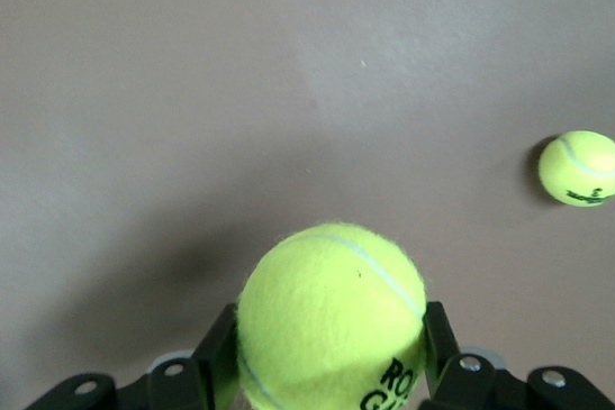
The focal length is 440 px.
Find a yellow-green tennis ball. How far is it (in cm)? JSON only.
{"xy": [331, 304], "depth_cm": 12.1}
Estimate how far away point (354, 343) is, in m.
0.12
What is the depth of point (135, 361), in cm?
39.5
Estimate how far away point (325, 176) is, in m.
0.40
